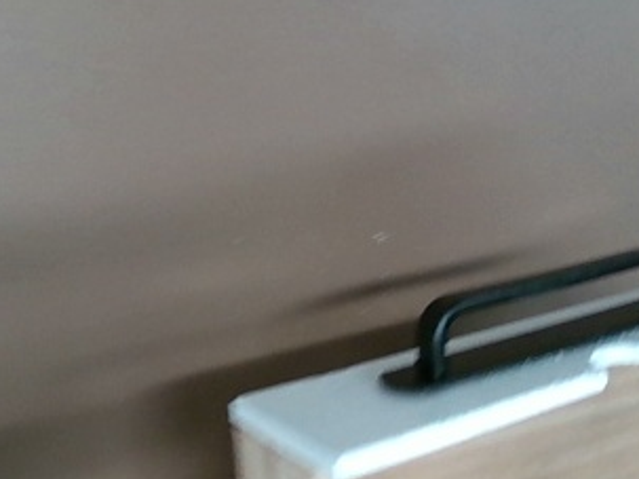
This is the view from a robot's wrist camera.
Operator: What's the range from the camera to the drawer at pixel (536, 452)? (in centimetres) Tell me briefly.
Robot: 45.7 cm.
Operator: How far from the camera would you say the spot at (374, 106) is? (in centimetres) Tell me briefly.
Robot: I'd estimate 50.4 cm.
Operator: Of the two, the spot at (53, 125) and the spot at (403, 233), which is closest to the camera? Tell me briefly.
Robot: The spot at (53, 125) is nearer.
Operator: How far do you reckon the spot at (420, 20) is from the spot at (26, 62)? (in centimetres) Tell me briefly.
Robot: I'd say 24.3 cm.
